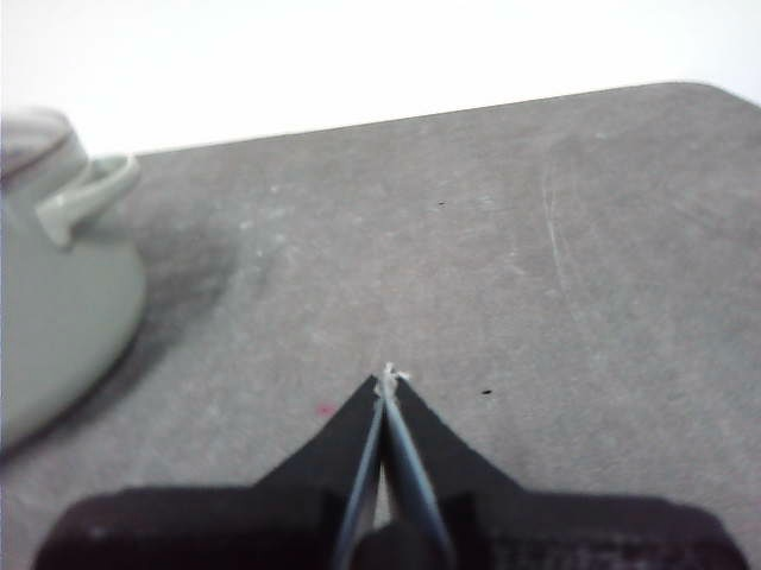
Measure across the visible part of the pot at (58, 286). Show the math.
True span ≈ 16.0 cm
Opposite edges: (73, 128), (73, 403)
Span in the image = 403 - 128 = 275 px
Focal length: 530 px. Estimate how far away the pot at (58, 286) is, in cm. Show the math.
Depth = focal length · true span / span in the image = 530 · 16.0 / 275 = 30.8 cm
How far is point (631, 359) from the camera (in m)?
0.30
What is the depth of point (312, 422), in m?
0.29
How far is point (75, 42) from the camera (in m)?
0.66
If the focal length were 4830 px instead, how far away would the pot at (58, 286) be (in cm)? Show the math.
Depth = focal length · true span / span in the image = 4830 · 16.0 / 275 = 281.0 cm
